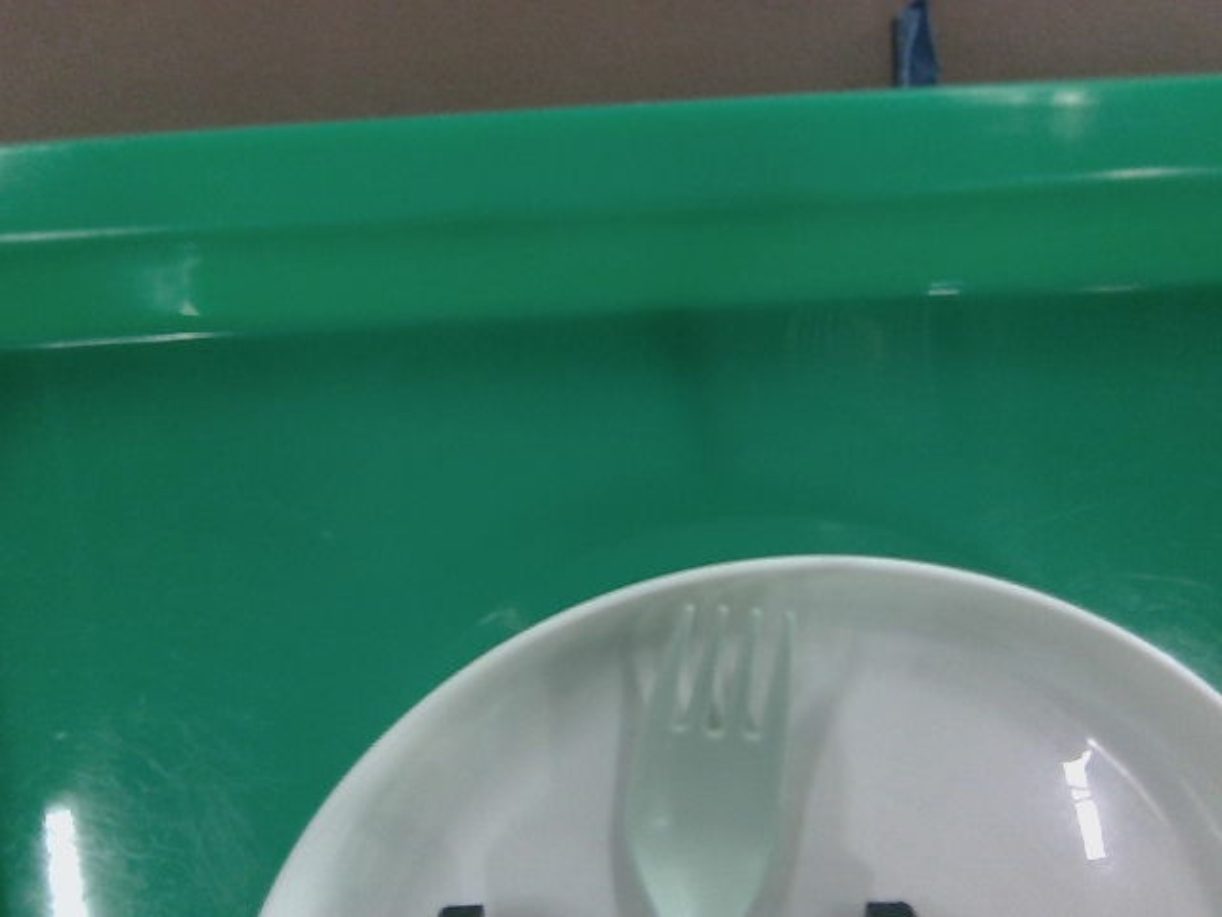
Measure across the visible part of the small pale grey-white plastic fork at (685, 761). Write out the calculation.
Actual size ≈ 2.5 cm
Edges: (632, 759), (781, 766)
Size in pixels = √((781 - 632)² + (766 - 759)²) = 149 px
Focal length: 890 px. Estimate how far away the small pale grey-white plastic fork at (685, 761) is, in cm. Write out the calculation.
Distance from the camera = focal length × actual size / size in pixels = 890 × 2.5 / 149 = 14.9 cm
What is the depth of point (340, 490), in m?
0.153
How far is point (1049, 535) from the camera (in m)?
0.153
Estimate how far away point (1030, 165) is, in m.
0.117
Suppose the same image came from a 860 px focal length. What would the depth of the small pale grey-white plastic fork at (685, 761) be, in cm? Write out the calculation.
Distance from the camera = focal length × actual size / size in pixels = 860 × 2.5 / 149 = 14.4 cm
